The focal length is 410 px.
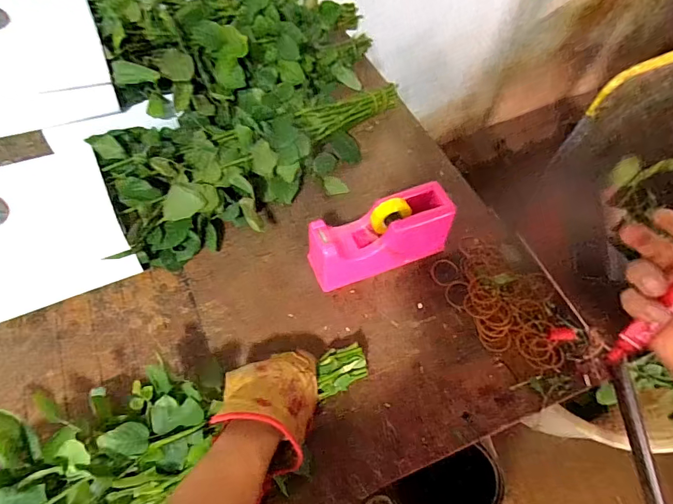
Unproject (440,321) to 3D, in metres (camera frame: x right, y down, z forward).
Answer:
(0.145, 0.098, 0.587)

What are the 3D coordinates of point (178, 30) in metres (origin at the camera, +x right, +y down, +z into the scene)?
(-0.230, -0.319, 0.605)

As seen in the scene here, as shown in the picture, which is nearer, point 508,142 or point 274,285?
point 274,285

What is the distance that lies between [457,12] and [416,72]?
206 millimetres

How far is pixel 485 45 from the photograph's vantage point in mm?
1440

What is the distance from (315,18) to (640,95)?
0.483m

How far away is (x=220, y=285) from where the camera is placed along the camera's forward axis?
1.998 feet

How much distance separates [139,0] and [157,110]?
146 mm

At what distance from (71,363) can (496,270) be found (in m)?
0.616

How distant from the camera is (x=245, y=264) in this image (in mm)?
631

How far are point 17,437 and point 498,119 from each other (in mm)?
1812

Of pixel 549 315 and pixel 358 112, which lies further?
pixel 358 112

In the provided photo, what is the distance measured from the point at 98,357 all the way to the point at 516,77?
1.652m

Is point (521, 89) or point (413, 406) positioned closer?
point (413, 406)

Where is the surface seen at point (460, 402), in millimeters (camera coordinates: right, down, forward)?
(156, 194, 530)

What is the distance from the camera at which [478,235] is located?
0.663 meters

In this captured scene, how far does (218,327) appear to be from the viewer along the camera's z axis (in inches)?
22.48

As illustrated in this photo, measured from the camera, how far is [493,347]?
0.567 m

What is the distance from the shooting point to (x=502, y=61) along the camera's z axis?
1.517 m

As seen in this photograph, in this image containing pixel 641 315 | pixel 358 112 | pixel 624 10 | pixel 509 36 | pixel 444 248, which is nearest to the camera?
pixel 641 315

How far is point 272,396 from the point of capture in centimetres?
41.6

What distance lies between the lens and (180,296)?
0.596 metres

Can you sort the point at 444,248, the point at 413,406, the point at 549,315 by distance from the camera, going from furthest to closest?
the point at 444,248 → the point at 549,315 → the point at 413,406
